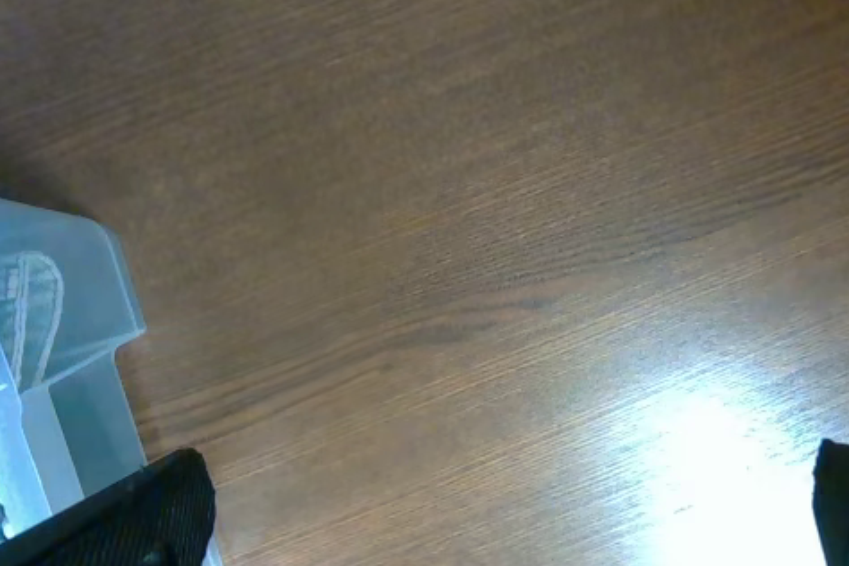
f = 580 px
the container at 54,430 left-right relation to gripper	left
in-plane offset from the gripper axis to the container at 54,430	left 158 mm and down 69 mm
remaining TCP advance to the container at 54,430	93 mm
